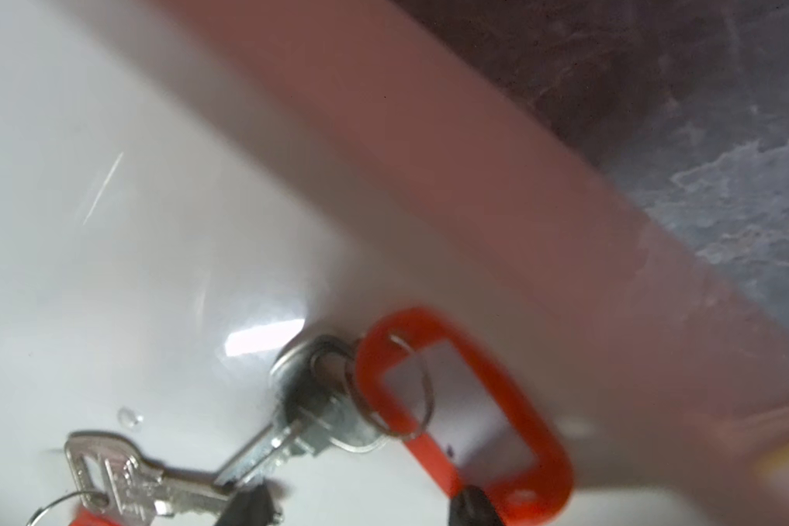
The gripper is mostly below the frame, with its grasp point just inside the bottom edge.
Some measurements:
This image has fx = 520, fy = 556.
(1) does the red-tagged key seen at (x=486, y=441) fall within 2.6 inches of gripper tips
Solution: yep
